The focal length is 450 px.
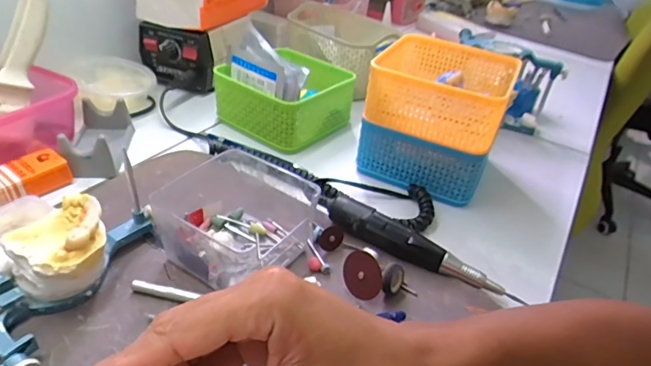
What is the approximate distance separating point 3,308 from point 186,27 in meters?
0.388

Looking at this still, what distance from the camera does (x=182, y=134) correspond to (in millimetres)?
522

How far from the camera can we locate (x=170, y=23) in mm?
567

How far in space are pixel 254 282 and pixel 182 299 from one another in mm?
158

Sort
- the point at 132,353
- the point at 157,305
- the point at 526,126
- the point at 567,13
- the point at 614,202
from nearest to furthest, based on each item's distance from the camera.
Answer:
the point at 132,353 < the point at 157,305 < the point at 526,126 < the point at 567,13 < the point at 614,202

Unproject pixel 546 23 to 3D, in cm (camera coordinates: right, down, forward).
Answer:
(53.1, -38.5, 108.4)

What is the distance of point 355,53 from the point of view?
0.602 meters

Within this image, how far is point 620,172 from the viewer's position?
179.9cm

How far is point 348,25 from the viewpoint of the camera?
72.4 cm

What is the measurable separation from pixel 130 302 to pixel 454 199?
30.7 cm

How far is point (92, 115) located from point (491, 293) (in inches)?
17.36

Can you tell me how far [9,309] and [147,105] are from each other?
1.081ft

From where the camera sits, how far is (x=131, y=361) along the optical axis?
171 millimetres

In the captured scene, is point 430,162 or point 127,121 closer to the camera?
point 430,162

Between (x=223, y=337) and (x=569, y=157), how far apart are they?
53.4 cm

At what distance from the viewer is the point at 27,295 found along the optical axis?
306 mm

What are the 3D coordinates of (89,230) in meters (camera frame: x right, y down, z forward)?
(-0.157, 0.031, 0.300)

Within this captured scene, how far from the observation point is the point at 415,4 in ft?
3.290

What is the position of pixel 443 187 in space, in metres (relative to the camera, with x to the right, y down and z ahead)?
(0.119, 0.005, 0.452)

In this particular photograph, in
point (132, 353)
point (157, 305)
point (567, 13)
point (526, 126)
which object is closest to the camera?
point (132, 353)

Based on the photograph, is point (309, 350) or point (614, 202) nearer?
point (309, 350)

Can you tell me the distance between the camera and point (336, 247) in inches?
15.21

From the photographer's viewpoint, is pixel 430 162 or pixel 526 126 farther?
pixel 526 126
